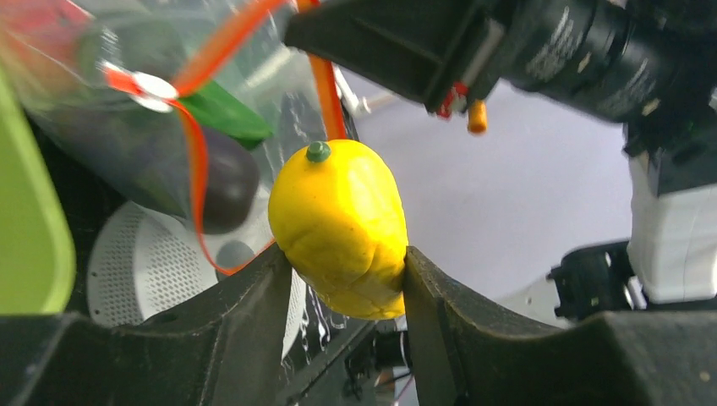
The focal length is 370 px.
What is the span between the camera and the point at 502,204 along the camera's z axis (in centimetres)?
78.7

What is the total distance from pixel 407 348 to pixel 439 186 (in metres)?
0.383

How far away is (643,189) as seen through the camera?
276 millimetres

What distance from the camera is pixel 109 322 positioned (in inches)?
11.36

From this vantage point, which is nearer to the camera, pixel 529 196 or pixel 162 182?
pixel 162 182

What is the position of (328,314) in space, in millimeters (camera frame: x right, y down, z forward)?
(-36, 165, 560)

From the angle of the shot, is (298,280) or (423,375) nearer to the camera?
(423,375)

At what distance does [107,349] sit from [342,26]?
173mm

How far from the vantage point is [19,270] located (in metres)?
0.216

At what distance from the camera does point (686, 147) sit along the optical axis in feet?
0.654

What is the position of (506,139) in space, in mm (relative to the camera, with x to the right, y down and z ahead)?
(325, -140, 764)

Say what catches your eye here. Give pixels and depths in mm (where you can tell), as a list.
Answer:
- white perforated disc [144,253]: 265 mm
- zip-top bag [127,127]

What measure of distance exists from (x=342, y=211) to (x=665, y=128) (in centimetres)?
21.2

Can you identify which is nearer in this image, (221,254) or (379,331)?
(221,254)

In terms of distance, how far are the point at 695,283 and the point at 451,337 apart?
1.307 ft

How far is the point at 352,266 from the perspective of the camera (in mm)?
110

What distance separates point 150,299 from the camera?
26.0 cm

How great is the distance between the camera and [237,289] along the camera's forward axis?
0.303 feet
